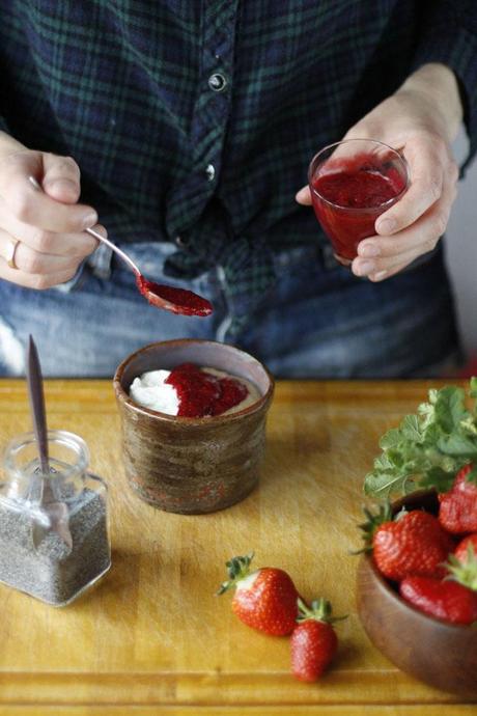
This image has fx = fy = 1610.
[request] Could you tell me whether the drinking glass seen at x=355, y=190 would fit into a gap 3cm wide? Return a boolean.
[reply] False
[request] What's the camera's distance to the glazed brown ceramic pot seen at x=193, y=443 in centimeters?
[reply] 98.6cm
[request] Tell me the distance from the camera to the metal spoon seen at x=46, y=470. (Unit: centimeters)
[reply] 93.6cm
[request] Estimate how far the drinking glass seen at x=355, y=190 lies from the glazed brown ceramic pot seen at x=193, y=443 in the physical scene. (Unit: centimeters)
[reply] 19.5cm
